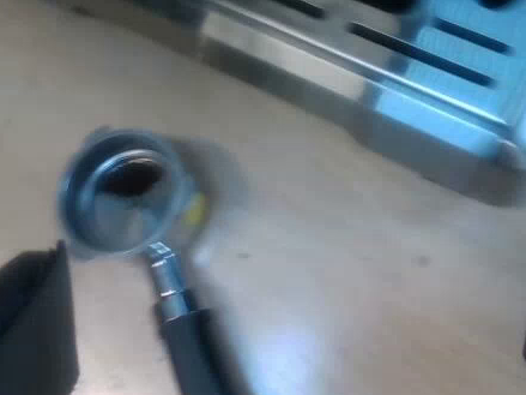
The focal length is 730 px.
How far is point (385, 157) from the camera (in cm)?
36.3
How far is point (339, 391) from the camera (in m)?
0.34
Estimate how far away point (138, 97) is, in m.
0.39
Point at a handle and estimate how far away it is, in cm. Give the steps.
Location: (203, 390)
Endpoints: (176, 375), (214, 365)
Apparent span = √((214 - 176)² + (375 - 365)²) = 39 px
Real span ≈ 1.7 cm
Distance from the camera = focal length × real span / apparent span = 730 × 1.7 / 39 = 31.8 cm
